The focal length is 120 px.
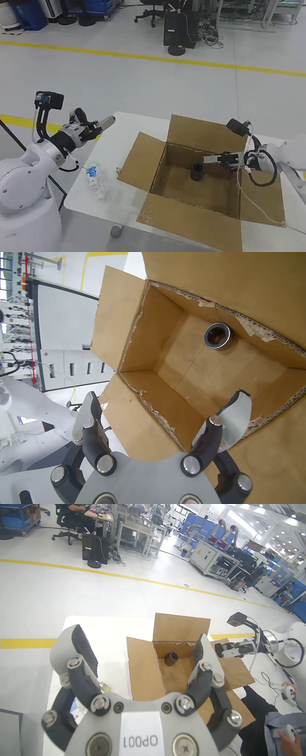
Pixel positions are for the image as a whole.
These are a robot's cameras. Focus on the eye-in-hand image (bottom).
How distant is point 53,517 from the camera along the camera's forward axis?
3120mm

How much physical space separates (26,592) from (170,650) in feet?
5.999

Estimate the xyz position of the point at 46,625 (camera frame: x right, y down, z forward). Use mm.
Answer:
(-1035, -29, 1147)

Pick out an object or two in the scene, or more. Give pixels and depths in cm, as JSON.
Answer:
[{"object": "short cylinder", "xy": [172, 658], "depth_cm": 55.1}, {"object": "box", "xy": [143, 666], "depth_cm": 36.7}]

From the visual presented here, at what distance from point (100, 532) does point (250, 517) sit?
27.292ft

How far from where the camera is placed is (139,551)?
3.465m

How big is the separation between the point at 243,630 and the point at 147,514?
4.315 m

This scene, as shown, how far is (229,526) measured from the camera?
3615mm

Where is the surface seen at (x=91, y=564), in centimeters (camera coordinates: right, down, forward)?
(-100.4, -119.1, 209.3)

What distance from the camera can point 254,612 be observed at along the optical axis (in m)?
3.640

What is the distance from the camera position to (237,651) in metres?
0.340

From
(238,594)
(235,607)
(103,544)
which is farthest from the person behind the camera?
(238,594)

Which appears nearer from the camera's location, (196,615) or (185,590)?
(196,615)

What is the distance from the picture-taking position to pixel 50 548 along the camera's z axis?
203.3 cm

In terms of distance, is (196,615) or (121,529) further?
(121,529)

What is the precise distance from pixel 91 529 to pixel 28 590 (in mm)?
1961

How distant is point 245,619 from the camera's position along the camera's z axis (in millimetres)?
351

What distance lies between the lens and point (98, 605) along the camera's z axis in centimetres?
157.0
